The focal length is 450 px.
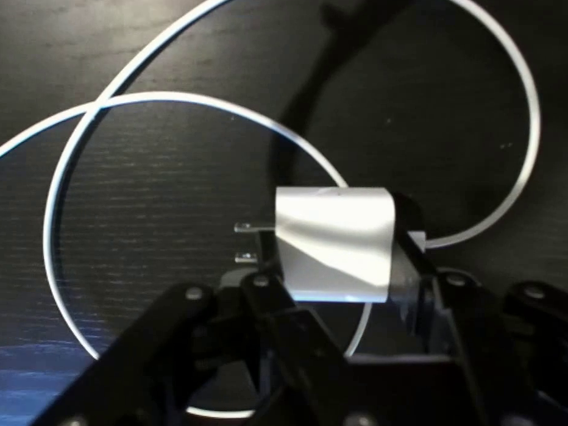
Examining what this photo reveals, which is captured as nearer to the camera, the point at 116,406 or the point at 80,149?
the point at 116,406

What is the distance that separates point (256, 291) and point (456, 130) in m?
0.114

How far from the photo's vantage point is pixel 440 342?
11.7 centimetres

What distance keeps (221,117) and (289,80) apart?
33 mm

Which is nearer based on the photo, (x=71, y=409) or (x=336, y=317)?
(x=71, y=409)

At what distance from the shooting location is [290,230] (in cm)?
16.0

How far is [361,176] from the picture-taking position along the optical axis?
193mm

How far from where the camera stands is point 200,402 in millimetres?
230

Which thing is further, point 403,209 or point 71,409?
point 403,209

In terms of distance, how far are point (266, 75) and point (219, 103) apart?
2.3 centimetres

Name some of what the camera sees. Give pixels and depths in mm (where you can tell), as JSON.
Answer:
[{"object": "white plug block", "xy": [336, 245], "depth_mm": 160}, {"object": "thin white cord", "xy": [52, 197]}]

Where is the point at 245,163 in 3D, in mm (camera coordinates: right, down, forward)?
(-17, -22, 196)

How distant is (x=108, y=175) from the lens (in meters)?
0.202

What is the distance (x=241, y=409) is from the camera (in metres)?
0.229

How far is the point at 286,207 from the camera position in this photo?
159 mm

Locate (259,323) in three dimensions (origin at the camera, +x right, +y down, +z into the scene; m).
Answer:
(-0.006, 0.025, 0.103)

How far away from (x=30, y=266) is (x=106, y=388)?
16.6cm

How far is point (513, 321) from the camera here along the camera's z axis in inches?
4.75
